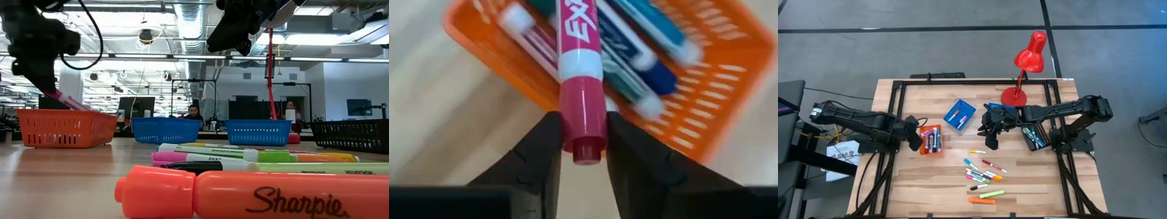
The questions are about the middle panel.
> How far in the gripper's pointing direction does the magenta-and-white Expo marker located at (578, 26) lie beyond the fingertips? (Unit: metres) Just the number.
0.018
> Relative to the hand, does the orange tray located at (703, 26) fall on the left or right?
right
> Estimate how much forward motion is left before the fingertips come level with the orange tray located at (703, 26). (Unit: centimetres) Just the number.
9.2
